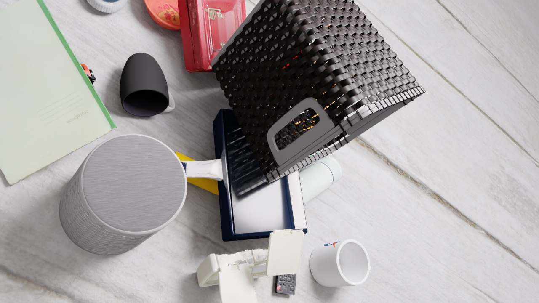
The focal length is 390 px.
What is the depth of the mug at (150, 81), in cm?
73.3
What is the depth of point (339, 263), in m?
0.783
